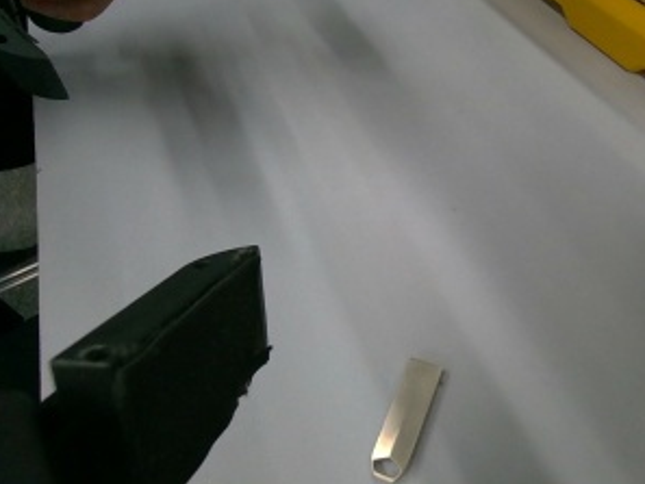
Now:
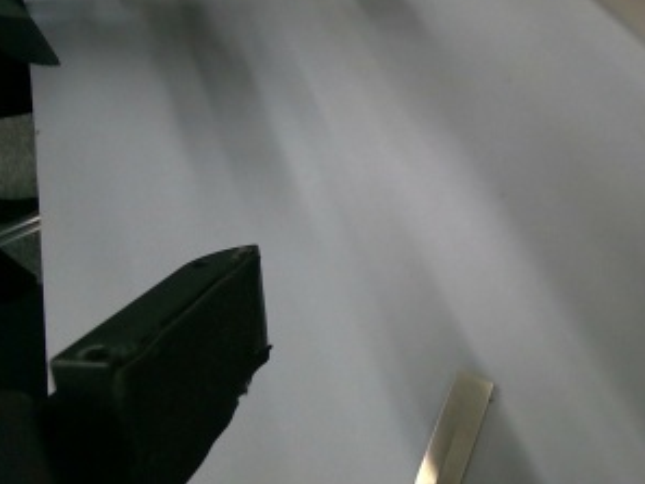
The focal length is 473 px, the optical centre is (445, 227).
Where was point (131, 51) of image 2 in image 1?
[128, 96]
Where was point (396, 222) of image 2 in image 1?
[361, 235]
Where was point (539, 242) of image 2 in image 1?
[486, 246]
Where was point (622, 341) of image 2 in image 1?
[556, 327]
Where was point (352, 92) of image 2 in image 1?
[325, 126]
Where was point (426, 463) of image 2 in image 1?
[382, 437]
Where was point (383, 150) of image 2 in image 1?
[351, 175]
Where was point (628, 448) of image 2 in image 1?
[561, 417]
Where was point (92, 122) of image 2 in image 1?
[90, 159]
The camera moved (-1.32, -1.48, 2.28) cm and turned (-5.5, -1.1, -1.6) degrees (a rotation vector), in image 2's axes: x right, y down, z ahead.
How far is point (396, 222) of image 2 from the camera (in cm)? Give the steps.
Match in image 1: (361, 235)
Lens distortion: small
Corrected for the turn = (361, 235) rotated by (5.5, 1.1, 1.6) degrees = (371, 187)
Shift in y = 187 - 222 = -35 px
Pixels from centre = 187 - 227 = -40 px
Depth = (focal length * move down - pixels from centre * move ahead) / shift = (473 * (-1.48) - (-40) * 2.28) / (-35) = (-700.04 - (-91.2)) / (-35) = -608.84 / (-35) = 17.4 cm
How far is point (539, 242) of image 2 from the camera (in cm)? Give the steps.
Match in image 1: (486, 246)
Lens distortion: small
Corrected for the turn = (486, 246) rotated by (5.5, 1.1, 1.6) degrees = (495, 202)
Shift in x = 495 - 539 = -44 px
Pixels from centre = 495 - 445 = 50 px
Depth = (focal length * move right - pixels from centre * move ahead) / shift = (473 * (-1.32) - 50 * 2.28) / (-44) = (-624.36 - 114) / (-44) = -738.36 / (-44) = 16.8 cm
